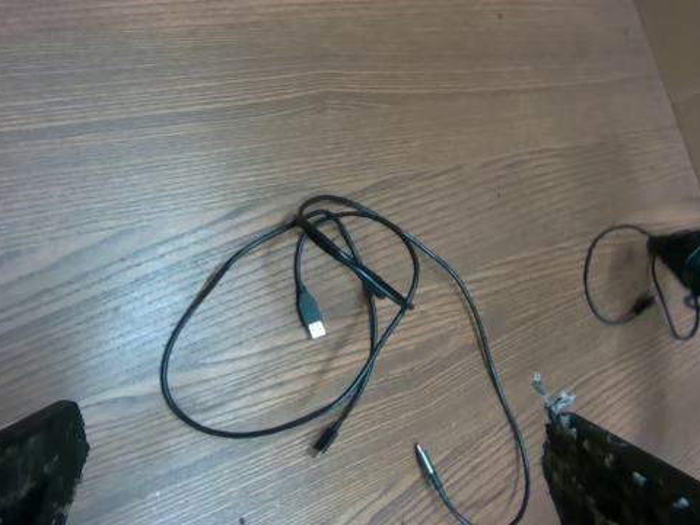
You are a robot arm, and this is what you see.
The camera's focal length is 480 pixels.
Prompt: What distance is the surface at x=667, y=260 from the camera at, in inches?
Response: about 23.1 in

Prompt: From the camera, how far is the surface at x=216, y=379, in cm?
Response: about 38.3 cm

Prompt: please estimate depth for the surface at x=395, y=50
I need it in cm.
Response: about 54.6 cm

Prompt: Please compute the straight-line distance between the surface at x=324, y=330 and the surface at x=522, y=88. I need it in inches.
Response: about 17.3 in

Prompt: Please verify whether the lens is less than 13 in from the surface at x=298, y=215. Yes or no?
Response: no

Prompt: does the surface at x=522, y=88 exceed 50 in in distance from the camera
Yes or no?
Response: no

